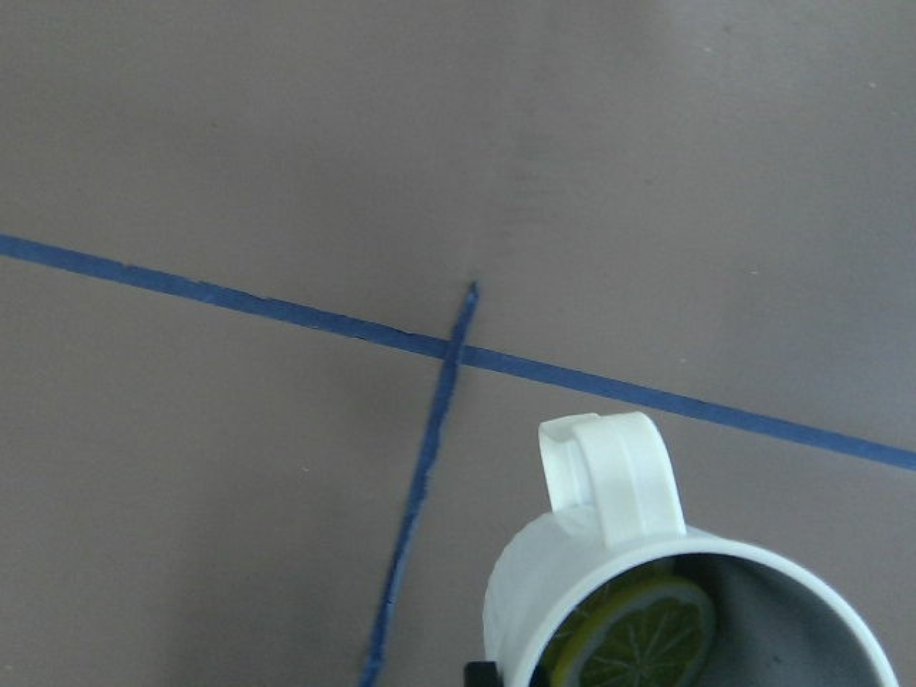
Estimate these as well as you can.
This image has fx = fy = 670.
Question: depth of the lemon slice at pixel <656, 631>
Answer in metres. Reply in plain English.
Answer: I'd say 0.182 meters.

